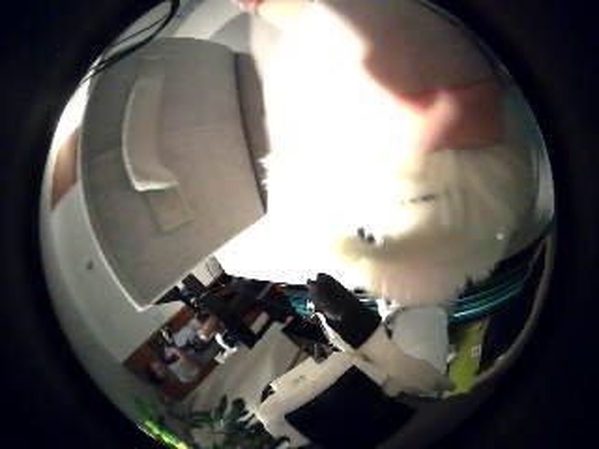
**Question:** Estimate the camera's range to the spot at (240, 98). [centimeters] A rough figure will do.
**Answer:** About 12 centimeters.

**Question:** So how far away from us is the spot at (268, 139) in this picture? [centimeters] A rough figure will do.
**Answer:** About 13 centimeters.

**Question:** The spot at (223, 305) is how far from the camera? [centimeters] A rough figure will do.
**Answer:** About 66 centimeters.

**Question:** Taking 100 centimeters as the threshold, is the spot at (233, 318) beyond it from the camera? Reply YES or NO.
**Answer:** NO.

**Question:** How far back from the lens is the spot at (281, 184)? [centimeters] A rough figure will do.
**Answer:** About 15 centimeters.

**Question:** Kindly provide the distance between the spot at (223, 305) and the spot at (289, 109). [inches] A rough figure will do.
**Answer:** About 35 inches.

